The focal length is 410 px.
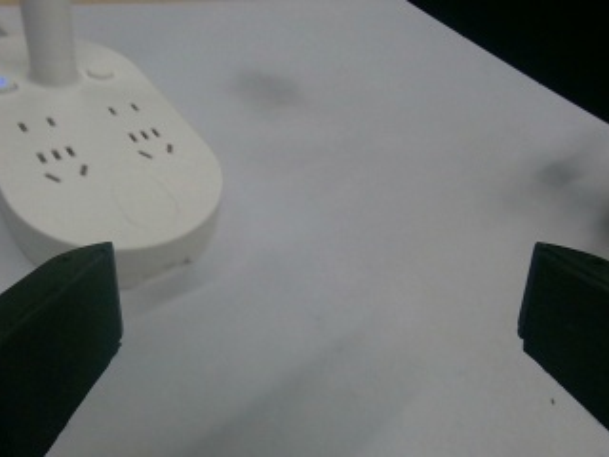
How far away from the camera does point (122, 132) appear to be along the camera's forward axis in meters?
0.21

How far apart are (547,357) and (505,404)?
0.15m

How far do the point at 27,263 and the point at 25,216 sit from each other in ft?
0.11

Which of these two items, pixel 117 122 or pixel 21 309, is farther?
pixel 117 122

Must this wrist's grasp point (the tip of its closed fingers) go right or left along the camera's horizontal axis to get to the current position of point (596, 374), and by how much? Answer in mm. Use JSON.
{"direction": "right", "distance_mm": 47}

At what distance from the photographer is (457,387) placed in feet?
0.69

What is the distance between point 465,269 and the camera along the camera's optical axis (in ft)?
0.88

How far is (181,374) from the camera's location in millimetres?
173

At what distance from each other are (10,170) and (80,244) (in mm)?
52

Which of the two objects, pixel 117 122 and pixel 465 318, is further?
pixel 465 318

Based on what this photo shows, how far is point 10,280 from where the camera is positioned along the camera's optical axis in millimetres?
172

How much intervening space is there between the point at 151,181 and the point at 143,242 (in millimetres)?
36

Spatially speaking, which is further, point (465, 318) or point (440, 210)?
point (440, 210)

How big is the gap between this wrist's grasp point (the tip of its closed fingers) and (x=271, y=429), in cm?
9.5

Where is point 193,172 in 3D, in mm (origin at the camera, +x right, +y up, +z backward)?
(-56, 28, -206)

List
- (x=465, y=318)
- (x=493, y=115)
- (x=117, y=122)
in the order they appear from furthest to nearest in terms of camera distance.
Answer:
(x=493, y=115)
(x=465, y=318)
(x=117, y=122)

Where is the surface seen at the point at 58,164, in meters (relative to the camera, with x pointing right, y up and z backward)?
(-0.112, 0.029, -0.181)

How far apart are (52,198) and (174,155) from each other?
0.203ft

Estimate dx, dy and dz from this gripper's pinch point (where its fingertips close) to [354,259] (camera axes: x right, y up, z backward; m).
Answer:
(0.026, -0.011, -0.132)

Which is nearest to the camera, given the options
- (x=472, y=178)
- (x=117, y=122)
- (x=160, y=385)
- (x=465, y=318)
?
(x=160, y=385)

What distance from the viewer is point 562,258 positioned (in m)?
0.08

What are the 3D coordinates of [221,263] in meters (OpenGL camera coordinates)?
(-0.044, -0.019, -0.216)

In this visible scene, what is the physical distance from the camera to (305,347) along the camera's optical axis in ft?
0.65

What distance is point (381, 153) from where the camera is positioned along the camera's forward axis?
0.33 m

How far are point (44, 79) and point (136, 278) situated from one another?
12.1cm

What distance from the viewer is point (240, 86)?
331mm

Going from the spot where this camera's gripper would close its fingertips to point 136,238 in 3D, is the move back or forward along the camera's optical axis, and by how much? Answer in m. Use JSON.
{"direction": "forward", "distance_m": 0.056}
